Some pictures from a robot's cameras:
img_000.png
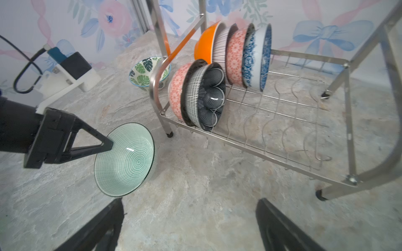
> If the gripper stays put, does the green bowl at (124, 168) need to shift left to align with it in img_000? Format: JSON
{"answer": false}
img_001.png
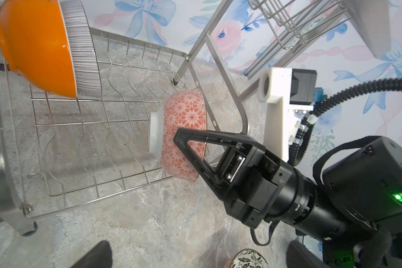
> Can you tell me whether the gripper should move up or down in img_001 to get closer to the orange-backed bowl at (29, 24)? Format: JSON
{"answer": "up"}
